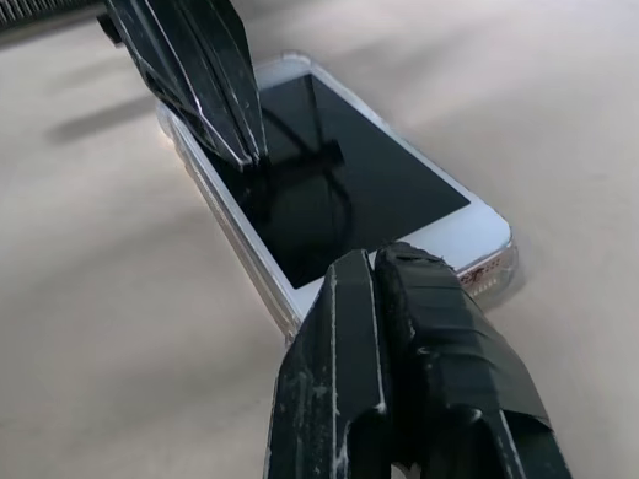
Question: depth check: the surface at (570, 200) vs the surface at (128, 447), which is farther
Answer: surface at (570, 200)

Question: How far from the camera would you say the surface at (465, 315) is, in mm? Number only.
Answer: 68

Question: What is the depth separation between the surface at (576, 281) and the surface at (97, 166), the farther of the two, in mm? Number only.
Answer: 46

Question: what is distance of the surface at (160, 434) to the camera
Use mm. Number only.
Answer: 107

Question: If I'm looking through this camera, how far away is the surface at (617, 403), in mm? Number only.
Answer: 105

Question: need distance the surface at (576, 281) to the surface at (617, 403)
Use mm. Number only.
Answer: 32

